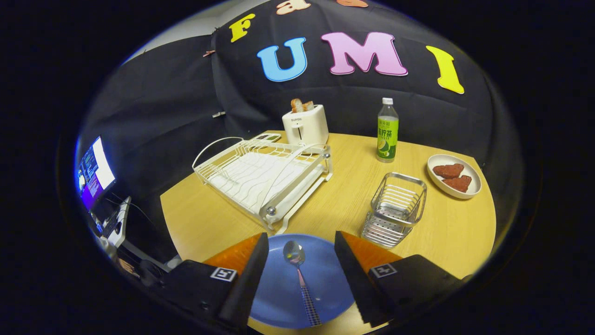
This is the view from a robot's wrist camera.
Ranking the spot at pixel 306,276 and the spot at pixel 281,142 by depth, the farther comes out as the spot at pixel 281,142.
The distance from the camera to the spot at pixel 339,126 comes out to 71.6 centimetres.
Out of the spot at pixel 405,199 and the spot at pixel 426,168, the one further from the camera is the spot at pixel 426,168.
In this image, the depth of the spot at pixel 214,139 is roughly 97.4 centimetres.
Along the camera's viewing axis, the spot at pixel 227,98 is 90.5 centimetres out.
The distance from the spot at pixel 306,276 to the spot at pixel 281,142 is 62.8 centimetres.
